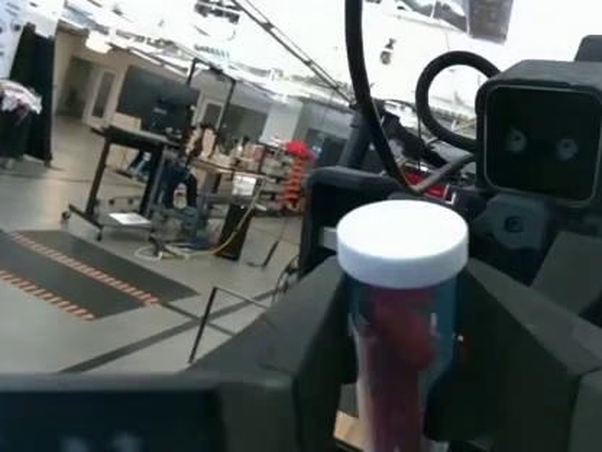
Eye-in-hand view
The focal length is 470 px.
The white cap at (x=403, y=236) has a width of 25 millimetres.
